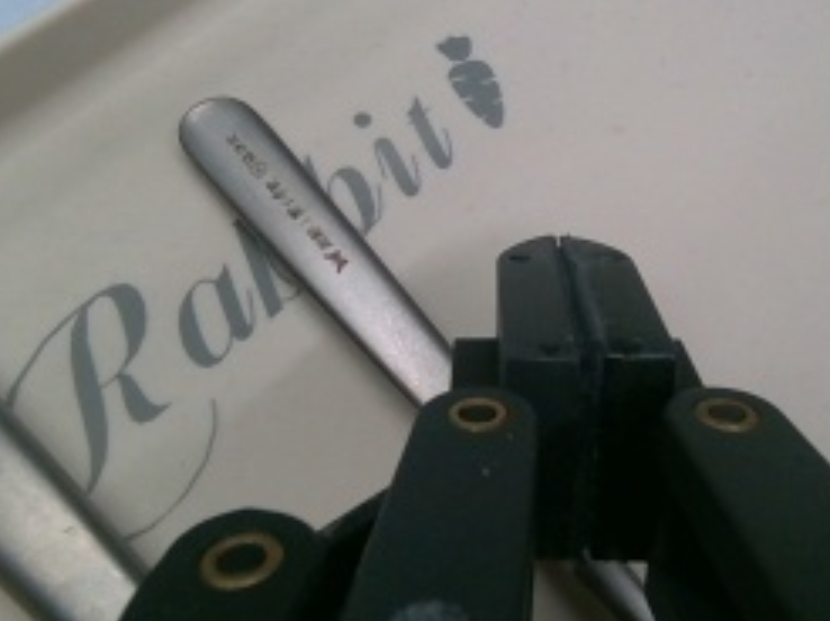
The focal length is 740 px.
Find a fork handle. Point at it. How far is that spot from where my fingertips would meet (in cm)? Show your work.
Where the fingertips would meet: at (547, 303), depth: about 11.2 cm
Fork handle: at (288, 224), depth: about 11.6 cm
Forward = object depth - fingertip depth = 11.6 - 11.2 = 0.4 cm
Right of the fingertips: about -4.0 cm
Down from the fingertips: about -1.2 cm
Total distance = sqrt(forward^2 + right^2 + down^2) = sqrt(0.4^2 + (-4.0)^2 + (-1.2)^2) = 4.2 cm
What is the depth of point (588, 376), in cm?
8.0
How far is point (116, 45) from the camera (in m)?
0.120
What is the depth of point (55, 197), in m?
0.112
